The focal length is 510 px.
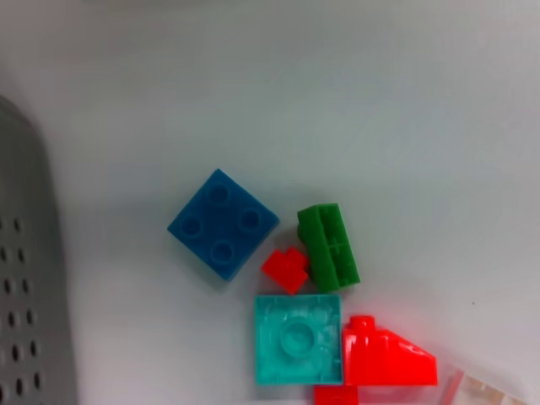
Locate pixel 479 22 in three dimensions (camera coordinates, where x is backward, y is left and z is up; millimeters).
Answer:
(-203, -84, 72)

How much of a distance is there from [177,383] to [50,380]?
0.05m

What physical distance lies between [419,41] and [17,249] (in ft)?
0.54

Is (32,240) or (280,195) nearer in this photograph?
(32,240)

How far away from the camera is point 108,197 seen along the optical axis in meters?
0.21

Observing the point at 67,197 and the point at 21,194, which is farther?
the point at 67,197

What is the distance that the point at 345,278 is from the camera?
0.19m

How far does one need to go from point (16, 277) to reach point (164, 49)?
0.350ft

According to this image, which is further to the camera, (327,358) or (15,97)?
(15,97)

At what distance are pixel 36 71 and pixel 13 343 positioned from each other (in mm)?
117

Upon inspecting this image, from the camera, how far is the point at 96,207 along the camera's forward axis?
0.677 feet

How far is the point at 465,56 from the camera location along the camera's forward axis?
0.662 feet

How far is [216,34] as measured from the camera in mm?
212

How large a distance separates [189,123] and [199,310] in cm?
7.4

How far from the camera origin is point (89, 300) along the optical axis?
201mm

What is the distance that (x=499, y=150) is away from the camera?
0.642ft

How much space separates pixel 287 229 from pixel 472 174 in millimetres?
73

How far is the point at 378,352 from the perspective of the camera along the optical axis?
0.18 m

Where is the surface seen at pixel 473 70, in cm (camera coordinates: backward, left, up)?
(-20.1, -8.1, 5.2)

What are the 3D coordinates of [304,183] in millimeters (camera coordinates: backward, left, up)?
(-201, -16, 9)

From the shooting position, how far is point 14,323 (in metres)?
0.16
